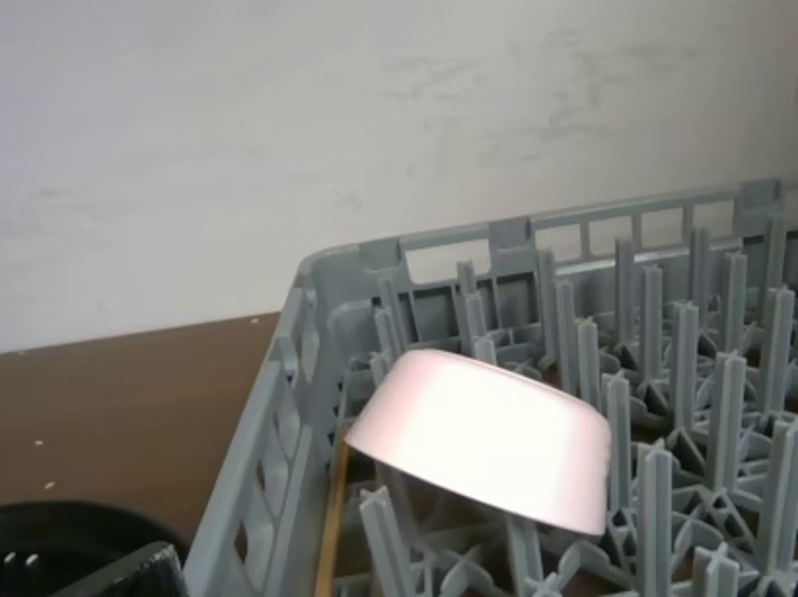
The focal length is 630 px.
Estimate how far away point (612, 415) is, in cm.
28.9
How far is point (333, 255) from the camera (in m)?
0.454
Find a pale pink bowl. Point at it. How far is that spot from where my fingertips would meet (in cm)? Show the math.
Where the fingertips would meet: pixel (479, 579), depth ≈ 9.5 cm
Pale pink bowl: pixel (493, 436), depth ≈ 23.5 cm
Ahead = object depth − fingertip depth = 23.5 − 9.5 = 14.0 cm
Right of the fingertips ≈ 0.5 cm
Down from the fingertips ≈ -0.2 cm
Straight-line distance = √(ahead² + right² + down²) = √(14.0² + 0.5² + (-0.2)²) = 14.0 cm
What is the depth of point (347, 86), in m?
0.545
